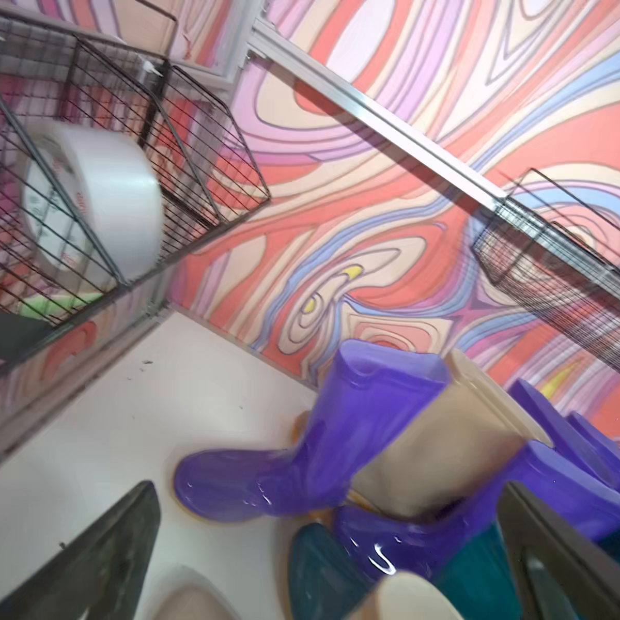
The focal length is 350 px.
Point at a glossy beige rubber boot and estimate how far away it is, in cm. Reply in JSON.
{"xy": [461, 440], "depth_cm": 46.0}
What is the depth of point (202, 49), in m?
0.446
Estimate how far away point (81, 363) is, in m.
0.523
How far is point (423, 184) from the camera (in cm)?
55.7
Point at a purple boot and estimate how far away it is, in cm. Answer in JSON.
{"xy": [382, 382], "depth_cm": 34.8}
